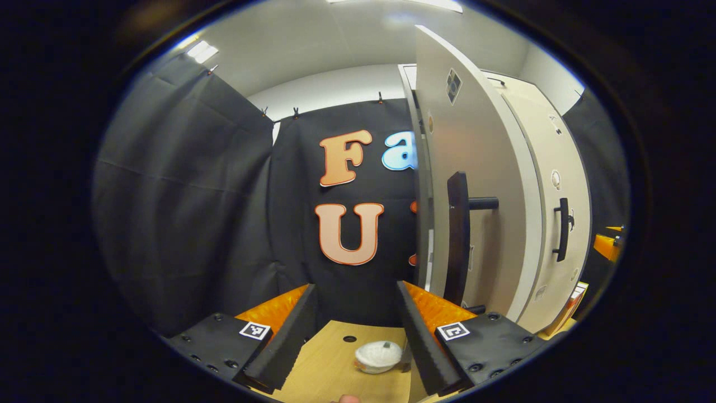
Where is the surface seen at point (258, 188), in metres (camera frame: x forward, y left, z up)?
(0.913, 0.567, 0.101)

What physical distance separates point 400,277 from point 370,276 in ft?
0.503

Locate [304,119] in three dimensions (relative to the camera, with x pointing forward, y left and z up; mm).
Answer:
(1050, 358, 648)

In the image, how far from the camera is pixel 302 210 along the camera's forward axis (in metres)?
0.963

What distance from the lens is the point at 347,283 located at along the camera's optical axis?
2.836 feet

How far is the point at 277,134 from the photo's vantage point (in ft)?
3.503

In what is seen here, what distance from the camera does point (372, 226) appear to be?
854mm

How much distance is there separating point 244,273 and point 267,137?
94.0 centimetres

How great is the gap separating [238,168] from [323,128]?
571 mm

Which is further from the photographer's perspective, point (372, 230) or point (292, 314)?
point (372, 230)

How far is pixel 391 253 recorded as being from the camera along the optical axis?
826mm

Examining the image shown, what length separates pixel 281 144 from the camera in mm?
1035

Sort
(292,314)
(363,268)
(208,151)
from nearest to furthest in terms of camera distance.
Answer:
(292,314)
(208,151)
(363,268)

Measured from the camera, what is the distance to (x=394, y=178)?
858mm

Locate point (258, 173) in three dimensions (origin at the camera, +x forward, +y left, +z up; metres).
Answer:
(0.913, 0.578, 0.202)

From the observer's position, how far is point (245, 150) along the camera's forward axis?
80.2 cm

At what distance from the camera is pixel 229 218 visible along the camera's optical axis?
69.4 cm

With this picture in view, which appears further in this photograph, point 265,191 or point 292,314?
point 265,191

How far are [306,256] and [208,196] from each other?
62.6 cm

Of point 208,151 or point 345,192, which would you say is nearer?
point 208,151

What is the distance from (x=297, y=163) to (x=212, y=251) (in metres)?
0.732

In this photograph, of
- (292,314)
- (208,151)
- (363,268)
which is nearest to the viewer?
(292,314)

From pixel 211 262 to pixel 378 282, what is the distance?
2.669 ft
